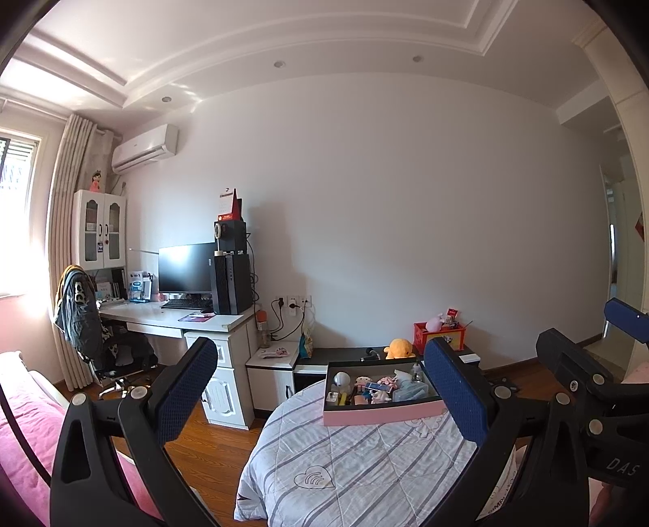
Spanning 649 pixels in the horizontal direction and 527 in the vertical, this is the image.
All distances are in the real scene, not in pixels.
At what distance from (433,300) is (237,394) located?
1.46 m

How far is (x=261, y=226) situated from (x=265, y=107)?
1027 millimetres

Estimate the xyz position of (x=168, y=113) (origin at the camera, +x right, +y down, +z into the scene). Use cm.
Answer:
(-153.4, -156.4, 184.6)

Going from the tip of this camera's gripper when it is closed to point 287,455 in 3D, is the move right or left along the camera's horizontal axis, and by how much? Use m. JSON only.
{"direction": "left", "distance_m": 0.061}

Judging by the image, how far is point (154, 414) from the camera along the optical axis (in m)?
0.06

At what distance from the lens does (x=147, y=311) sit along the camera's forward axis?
1.52 meters

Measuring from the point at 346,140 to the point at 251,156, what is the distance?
737mm

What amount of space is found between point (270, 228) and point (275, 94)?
46.39 inches

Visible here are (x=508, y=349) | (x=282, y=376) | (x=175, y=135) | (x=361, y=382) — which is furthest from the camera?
(x=175, y=135)

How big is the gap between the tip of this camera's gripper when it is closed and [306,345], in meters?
1.54

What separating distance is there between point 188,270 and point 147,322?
0.52 meters

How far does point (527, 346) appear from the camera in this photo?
61.94 inches

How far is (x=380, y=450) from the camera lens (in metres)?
0.39

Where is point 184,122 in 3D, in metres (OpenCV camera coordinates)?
(-1.270, -1.367, 1.824)

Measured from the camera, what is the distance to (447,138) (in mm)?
1598

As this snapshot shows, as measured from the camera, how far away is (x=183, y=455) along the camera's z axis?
965 mm

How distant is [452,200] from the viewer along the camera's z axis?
1623 millimetres

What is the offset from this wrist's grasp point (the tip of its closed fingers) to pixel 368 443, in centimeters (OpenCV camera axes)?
(10.2, 33.0, 28.3)

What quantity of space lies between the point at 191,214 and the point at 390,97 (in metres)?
1.89

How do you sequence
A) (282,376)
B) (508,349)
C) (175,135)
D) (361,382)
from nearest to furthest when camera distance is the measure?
1. (361,382)
2. (282,376)
3. (508,349)
4. (175,135)

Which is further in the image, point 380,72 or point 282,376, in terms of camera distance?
point 380,72

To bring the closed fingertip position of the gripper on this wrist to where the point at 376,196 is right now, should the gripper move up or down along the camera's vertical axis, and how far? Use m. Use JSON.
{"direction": "up", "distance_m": 0.527}

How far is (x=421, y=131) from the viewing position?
63.77 inches

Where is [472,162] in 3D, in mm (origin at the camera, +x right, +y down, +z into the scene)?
(1220, -825, 1586)

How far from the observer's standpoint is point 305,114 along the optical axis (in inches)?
67.18

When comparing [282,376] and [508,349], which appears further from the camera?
[508,349]

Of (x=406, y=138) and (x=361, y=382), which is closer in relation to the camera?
(x=361, y=382)
